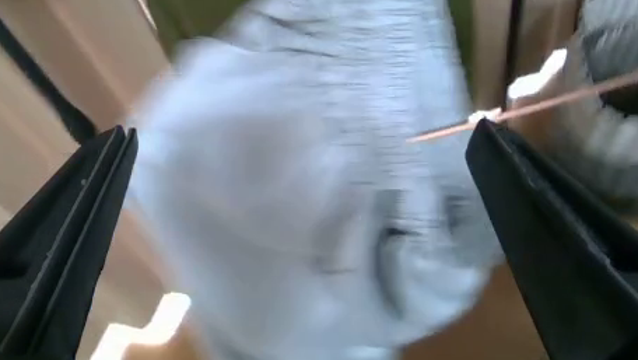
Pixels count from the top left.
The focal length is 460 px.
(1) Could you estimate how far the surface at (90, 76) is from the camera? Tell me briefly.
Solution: Close to 73.3cm.
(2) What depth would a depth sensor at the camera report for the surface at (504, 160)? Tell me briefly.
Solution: 12.7cm or so.
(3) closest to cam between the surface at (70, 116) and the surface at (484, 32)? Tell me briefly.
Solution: Pretty sure it's the surface at (70, 116).
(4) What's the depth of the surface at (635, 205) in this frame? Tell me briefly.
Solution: The depth is 107.0cm.
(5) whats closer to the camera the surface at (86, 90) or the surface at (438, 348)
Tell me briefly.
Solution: The surface at (86, 90), by the look of it.
